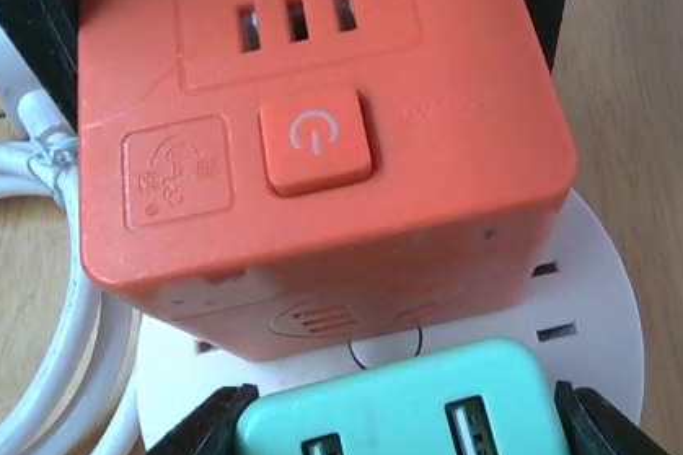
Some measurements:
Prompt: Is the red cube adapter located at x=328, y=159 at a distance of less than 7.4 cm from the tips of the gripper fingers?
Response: yep

